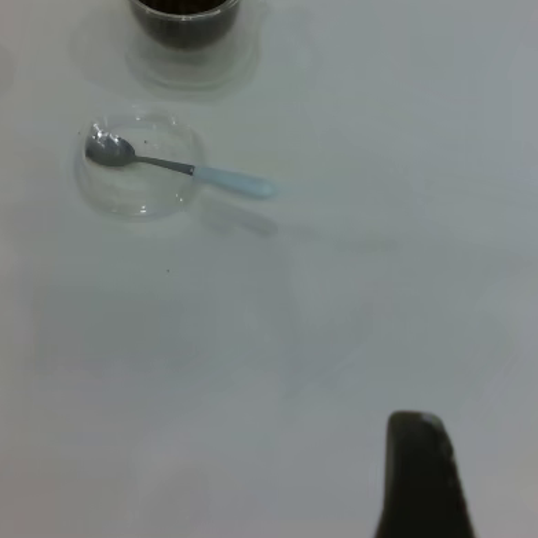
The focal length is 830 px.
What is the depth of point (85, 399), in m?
0.475
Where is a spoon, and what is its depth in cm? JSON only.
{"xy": [108, 150], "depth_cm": 56.2}
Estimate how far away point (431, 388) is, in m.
0.488
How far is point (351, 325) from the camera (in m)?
0.507
